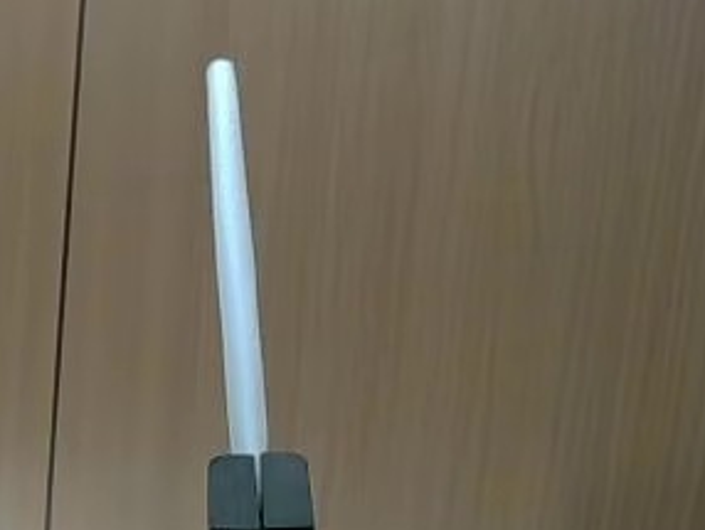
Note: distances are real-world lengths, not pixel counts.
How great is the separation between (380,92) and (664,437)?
0.210 meters

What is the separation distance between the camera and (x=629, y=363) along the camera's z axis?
0.437 metres

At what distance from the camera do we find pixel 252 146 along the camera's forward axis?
0.552 metres

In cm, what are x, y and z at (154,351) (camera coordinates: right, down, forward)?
(-12.6, 5.5, 60.7)

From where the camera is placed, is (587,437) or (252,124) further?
(252,124)

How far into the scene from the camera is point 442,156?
0.485 metres

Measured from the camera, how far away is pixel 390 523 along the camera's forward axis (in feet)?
1.663

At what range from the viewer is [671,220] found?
1.396 feet

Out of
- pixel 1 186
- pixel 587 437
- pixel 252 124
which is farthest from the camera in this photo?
pixel 1 186

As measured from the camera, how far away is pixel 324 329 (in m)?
0.527

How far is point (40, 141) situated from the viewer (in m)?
0.668

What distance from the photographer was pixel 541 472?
0.460m

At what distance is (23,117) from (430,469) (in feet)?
1.291

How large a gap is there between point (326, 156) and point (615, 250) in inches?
6.29

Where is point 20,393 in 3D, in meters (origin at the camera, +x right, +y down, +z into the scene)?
(-0.246, 0.096, 0.694)

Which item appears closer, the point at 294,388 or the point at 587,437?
the point at 587,437

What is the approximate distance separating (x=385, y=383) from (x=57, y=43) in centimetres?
34.1

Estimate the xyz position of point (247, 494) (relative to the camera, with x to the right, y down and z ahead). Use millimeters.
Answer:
(-16, 35, 149)

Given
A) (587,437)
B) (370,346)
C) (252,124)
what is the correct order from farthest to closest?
1. (252,124)
2. (370,346)
3. (587,437)

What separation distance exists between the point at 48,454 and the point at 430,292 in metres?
0.341

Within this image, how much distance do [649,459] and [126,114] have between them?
0.371m

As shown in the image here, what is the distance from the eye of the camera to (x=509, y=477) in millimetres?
469

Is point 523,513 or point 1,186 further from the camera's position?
point 1,186
